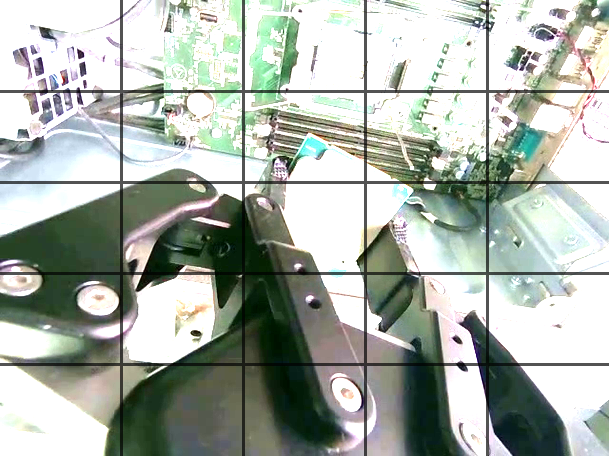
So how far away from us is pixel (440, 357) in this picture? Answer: 8.6 centimetres
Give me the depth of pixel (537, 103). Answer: 27.8 centimetres
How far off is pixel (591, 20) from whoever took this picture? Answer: 25.5 centimetres
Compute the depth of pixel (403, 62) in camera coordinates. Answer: 28.2 centimetres
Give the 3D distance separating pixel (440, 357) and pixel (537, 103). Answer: 26.8 centimetres
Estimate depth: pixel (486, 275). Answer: 26.8 centimetres
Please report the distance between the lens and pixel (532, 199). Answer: 27.9 centimetres
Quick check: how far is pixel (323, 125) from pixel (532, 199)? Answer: 17.0 centimetres
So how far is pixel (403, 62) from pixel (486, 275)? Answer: 16.8 centimetres
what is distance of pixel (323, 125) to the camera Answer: 31.1 centimetres
